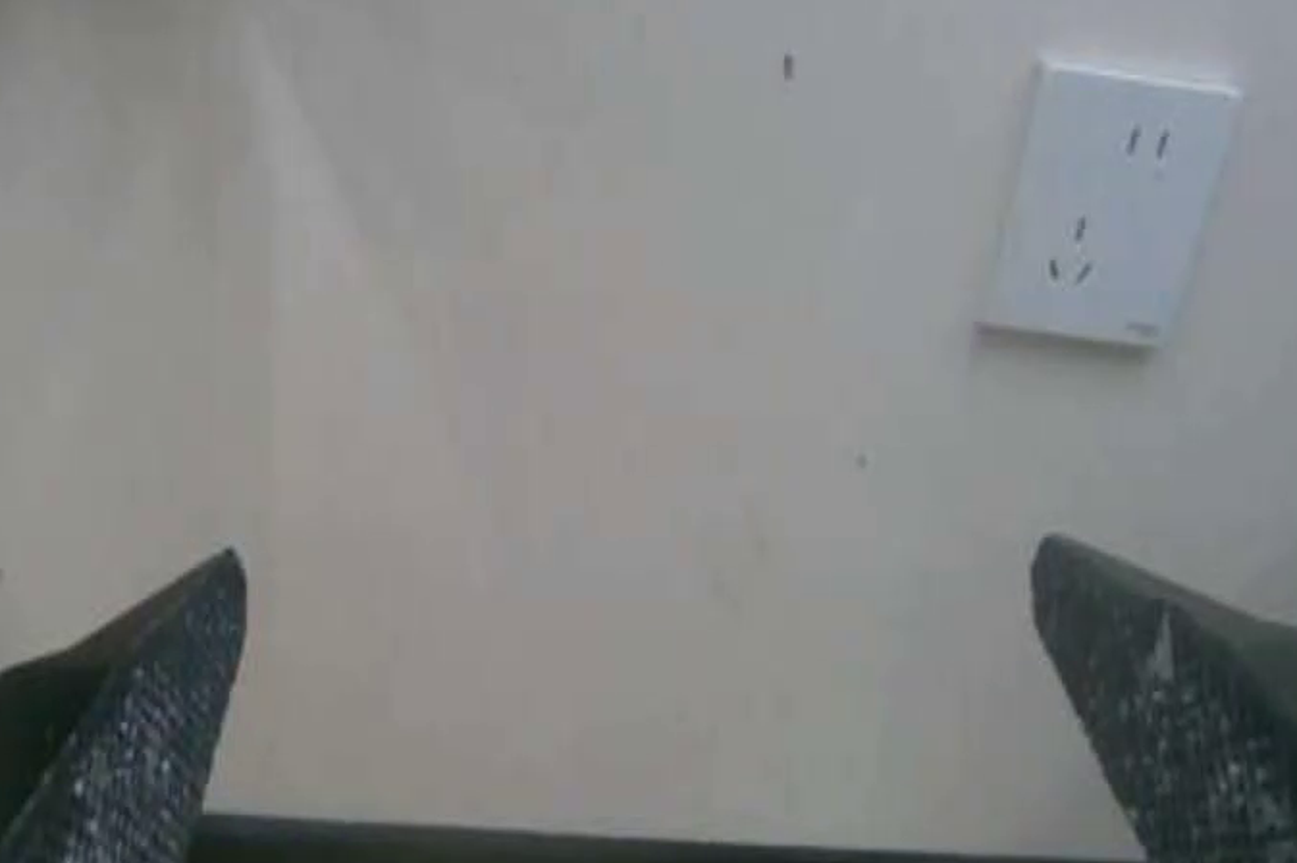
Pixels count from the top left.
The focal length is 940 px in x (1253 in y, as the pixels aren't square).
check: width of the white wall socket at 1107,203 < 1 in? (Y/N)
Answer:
N.
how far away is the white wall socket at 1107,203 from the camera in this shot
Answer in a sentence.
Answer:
Relative to the camera, the white wall socket at 1107,203 sits at a depth of 407 mm.
